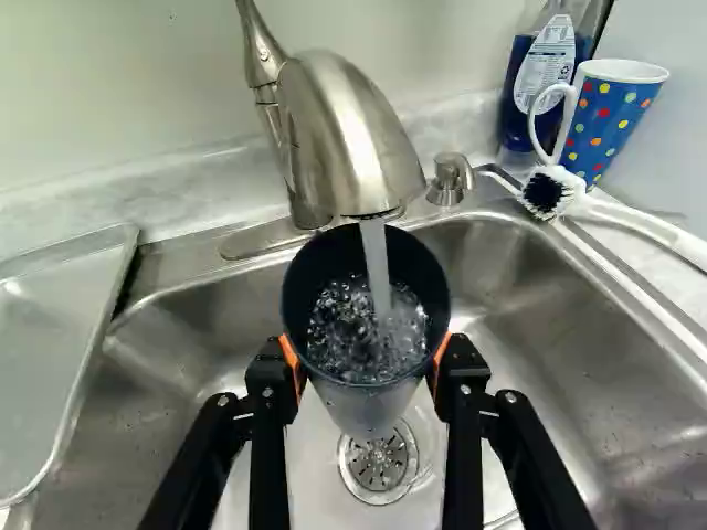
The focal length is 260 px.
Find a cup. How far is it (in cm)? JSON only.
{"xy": [612, 93], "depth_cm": 26.9}
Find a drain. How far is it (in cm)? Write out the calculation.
Position in the image: (377, 468)
Endpoints: (342, 476), (417, 455)
Apparent size = √((417 - 342)² + (476 - 455)²) = 78 px
Actual size ≈ 10.8 cm
Depth = focal length · actual size / apparent size = 260 · 10.8 / 78 = 36.0 cm
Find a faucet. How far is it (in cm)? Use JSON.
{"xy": [347, 159], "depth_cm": 10.6}
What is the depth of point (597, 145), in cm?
31.1
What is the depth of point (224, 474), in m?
0.111
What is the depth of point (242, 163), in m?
0.364
